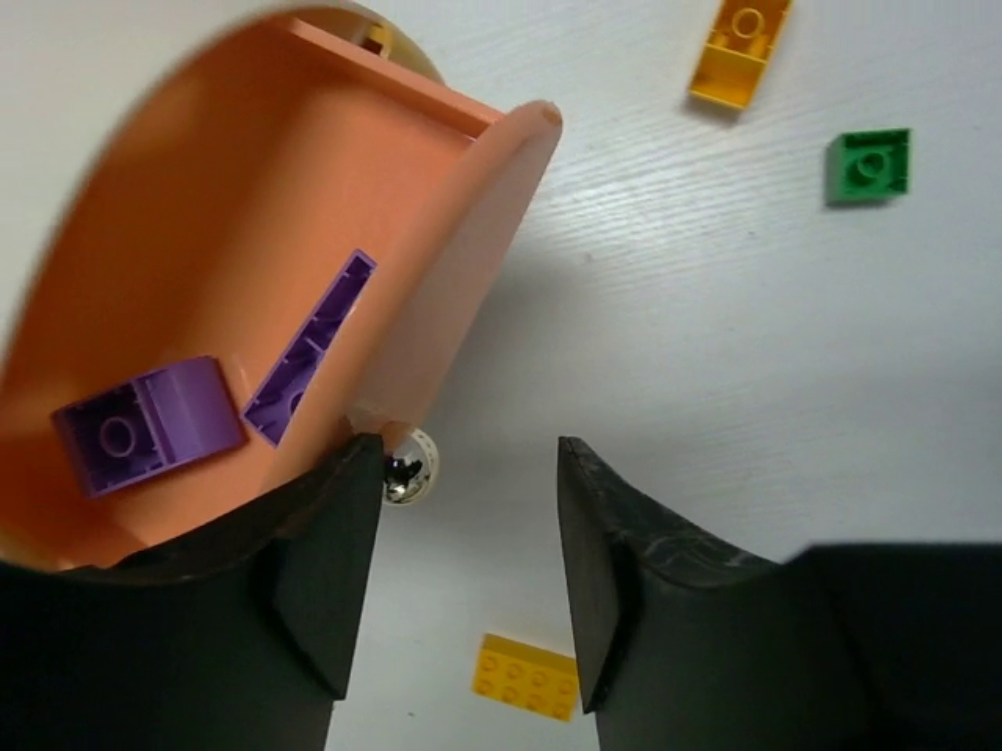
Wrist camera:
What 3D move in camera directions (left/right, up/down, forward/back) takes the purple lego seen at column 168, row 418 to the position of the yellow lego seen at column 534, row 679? Right 5.2 inches, down 6.7 inches and forward 6.8 inches.
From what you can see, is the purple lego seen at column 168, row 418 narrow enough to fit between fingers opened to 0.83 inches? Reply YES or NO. NO.
